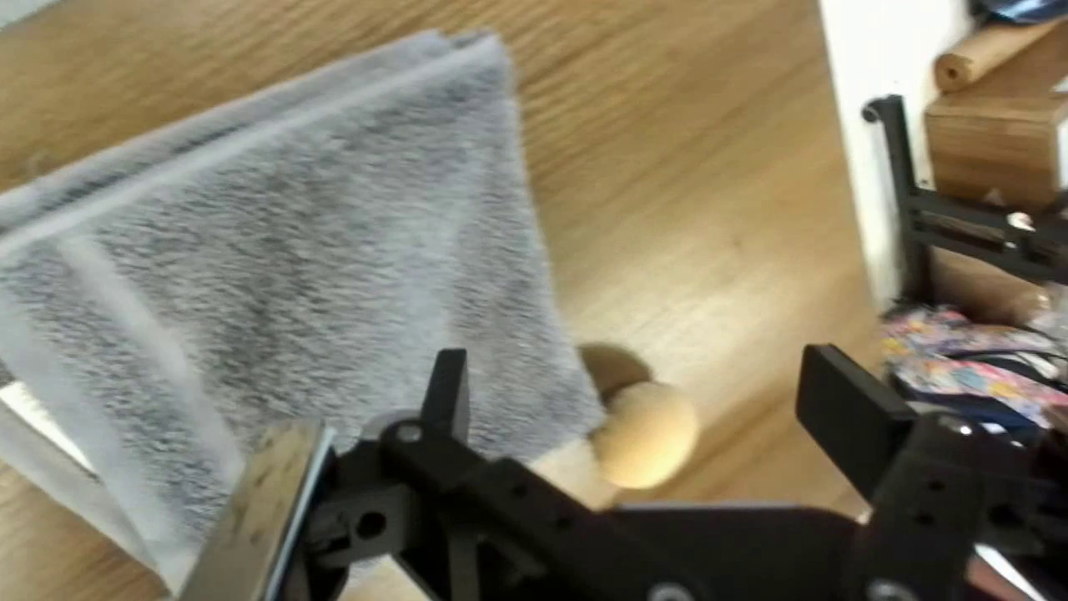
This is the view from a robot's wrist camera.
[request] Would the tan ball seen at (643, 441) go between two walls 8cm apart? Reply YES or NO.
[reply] YES
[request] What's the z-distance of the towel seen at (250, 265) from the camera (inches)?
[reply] 7.5in
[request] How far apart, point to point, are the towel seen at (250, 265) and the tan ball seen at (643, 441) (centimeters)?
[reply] 17.6cm
